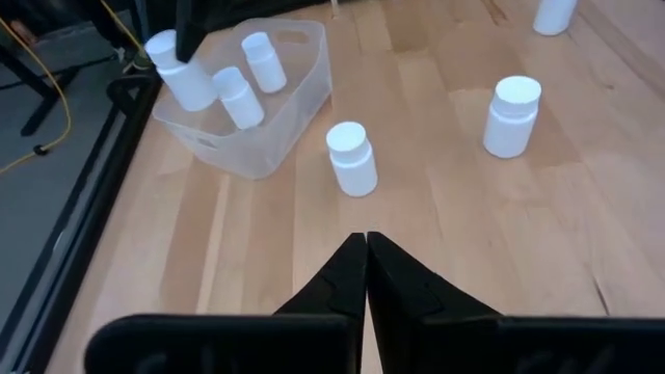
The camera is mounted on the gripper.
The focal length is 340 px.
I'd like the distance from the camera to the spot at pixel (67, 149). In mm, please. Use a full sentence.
The camera sees the spot at pixel (67, 149) at a depth of 2124 millimetres.
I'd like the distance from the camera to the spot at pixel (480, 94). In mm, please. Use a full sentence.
The camera sees the spot at pixel (480, 94) at a depth of 387 millimetres.
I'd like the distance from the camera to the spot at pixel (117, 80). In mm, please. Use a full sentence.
The camera sees the spot at pixel (117, 80) at a depth of 537 millimetres.
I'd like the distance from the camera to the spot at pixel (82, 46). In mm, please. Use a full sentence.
The camera sees the spot at pixel (82, 46) at a depth of 2995 millimetres.
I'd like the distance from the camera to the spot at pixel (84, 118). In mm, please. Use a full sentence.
The camera sees the spot at pixel (84, 118) at a depth of 2281 millimetres.
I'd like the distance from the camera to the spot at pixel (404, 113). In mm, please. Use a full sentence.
The camera sees the spot at pixel (404, 113) at a depth of 397 millimetres.
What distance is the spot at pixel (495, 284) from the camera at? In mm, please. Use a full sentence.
In this image, the depth of the spot at pixel (495, 284) is roughly 266 millimetres.
